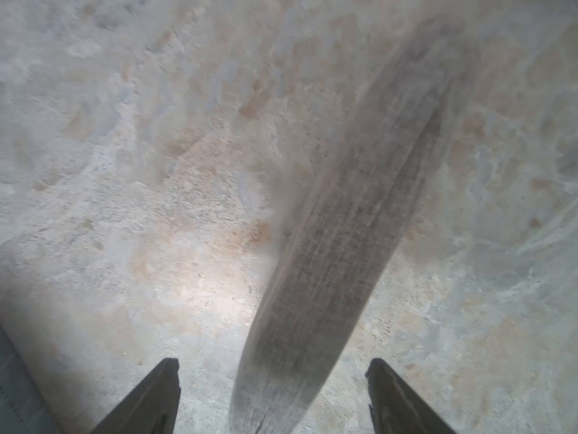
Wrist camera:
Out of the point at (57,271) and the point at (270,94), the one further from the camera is the point at (57,271).
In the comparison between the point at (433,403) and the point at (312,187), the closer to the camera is the point at (312,187).
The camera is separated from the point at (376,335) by 14.7cm.
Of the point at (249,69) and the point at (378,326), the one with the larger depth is the point at (378,326).
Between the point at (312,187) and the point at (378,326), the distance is 8.7cm.
